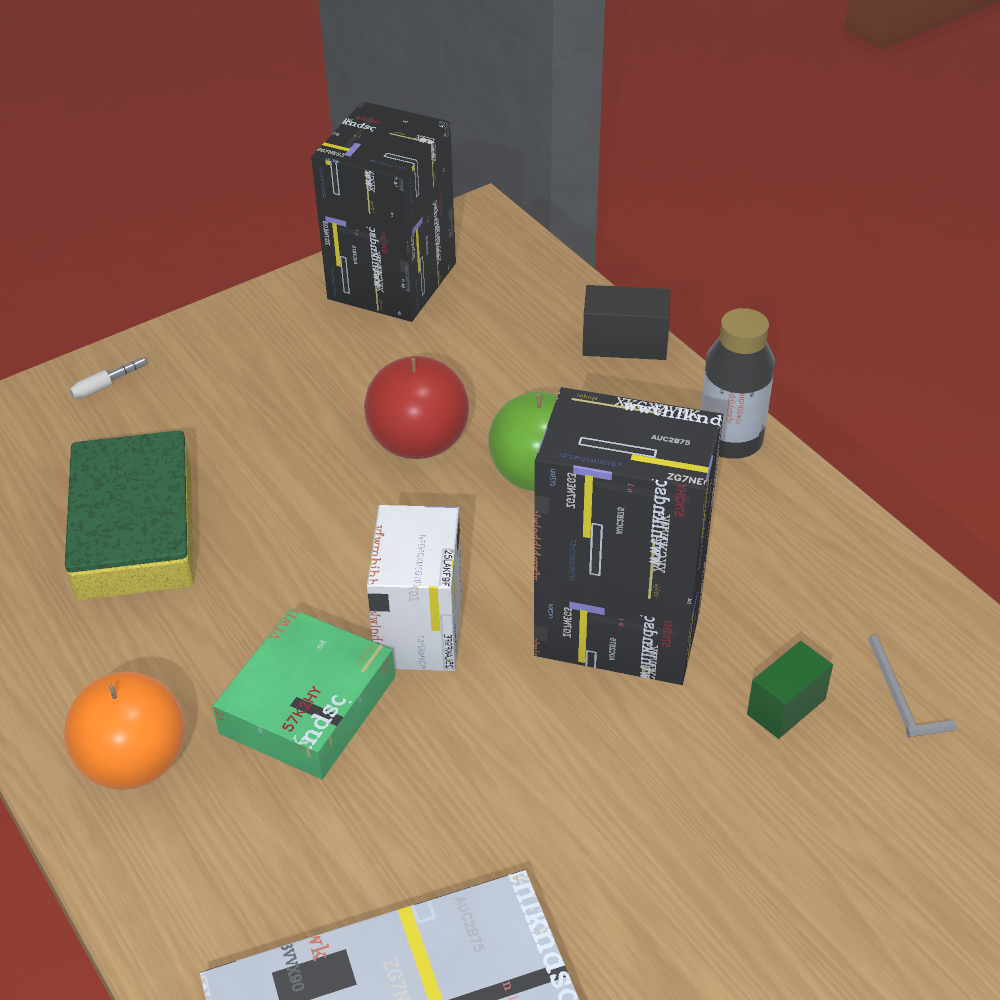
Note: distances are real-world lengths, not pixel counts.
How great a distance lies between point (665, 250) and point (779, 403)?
425 millimetres

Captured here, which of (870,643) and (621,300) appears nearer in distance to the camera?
(870,643)

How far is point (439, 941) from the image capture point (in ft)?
2.592

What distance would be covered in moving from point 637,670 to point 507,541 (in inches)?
5.28

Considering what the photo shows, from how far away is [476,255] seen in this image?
1.220 metres

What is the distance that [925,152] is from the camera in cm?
293.7

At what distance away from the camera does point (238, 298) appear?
1186mm

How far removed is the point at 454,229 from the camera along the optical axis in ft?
3.901

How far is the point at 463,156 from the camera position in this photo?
2377mm

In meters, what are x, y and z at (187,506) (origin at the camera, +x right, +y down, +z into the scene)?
(-0.199, 0.004, 1.001)

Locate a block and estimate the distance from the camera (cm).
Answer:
(789,689), 87.8 cm

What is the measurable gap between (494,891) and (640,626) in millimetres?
176

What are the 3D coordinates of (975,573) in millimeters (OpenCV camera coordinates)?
(665, 103, 2201)

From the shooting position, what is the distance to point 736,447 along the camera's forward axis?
41.36 inches

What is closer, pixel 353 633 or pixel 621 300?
pixel 353 633

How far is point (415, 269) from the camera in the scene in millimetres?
1140

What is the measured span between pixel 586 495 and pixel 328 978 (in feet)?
0.910

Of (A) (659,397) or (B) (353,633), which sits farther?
(A) (659,397)
